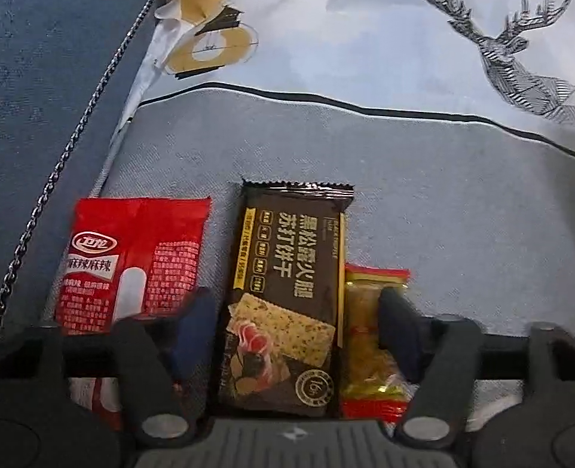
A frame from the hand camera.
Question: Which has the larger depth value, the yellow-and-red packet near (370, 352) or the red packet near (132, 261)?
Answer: the red packet

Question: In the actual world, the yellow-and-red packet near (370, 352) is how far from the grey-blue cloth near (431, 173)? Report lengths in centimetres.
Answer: 12.0 centimetres

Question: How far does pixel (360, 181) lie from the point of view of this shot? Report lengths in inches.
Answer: 8.6 inches

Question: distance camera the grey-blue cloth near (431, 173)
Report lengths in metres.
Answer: 0.226 metres

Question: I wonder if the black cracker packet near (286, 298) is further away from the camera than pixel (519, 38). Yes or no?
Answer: no

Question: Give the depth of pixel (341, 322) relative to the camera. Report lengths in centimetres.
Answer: 14.4 centimetres

